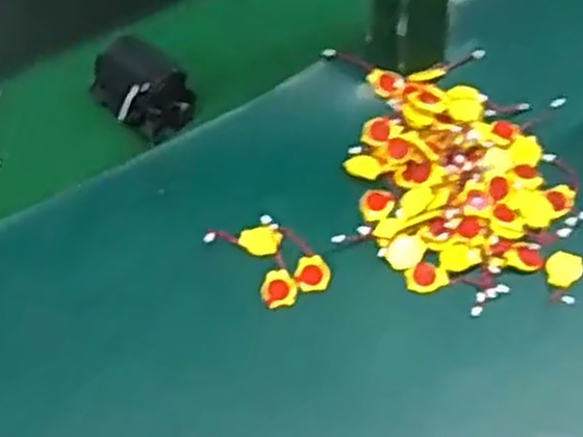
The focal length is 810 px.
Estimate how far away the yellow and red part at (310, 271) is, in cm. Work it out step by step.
Opposite edges: (312, 254), (312, 293)
True size ≈ 2.4 cm
Size in the image = 293 - 254 = 39 px
Distance = focal length · true size / size in the image = 810 · 2.4 / 39 = 49.8 cm
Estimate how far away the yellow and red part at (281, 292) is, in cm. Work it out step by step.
Opposite edges: (276, 268), (276, 310)
True size ≈ 2.6 cm
Size in the image = 310 - 268 = 42 px
Distance = focal length · true size / size in the image = 810 · 2.6 / 42 = 50.1 cm
